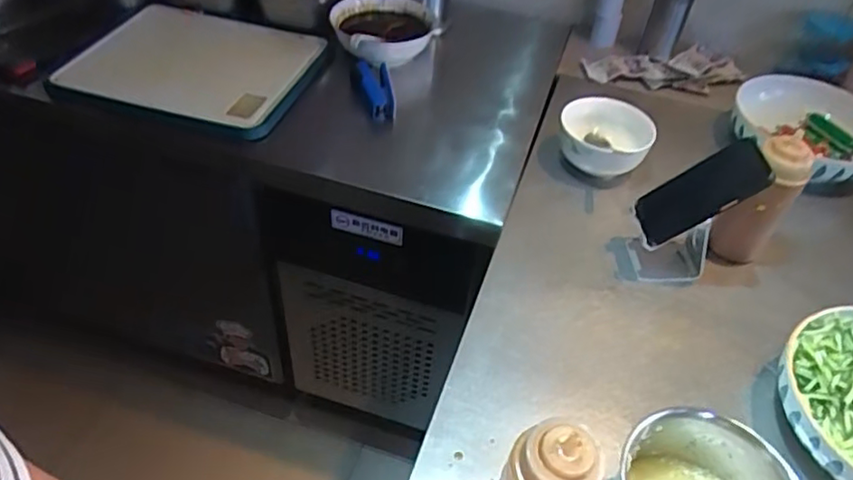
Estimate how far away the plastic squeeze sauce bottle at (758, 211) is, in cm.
74.5
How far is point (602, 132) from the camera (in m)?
0.86
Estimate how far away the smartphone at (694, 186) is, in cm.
70.9
